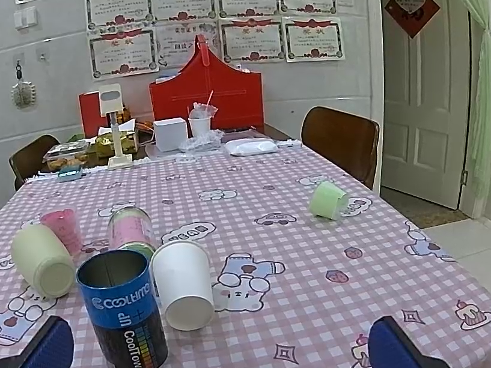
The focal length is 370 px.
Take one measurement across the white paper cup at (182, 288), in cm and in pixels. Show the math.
Physical size ≈ 10.5 cm
Opposite edges: (175, 241), (190, 331)
Apparent size = √((190 - 175)² + (331 - 241)²) = 91 px
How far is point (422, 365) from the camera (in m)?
0.083
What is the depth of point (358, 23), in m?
1.471
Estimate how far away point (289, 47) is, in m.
1.481
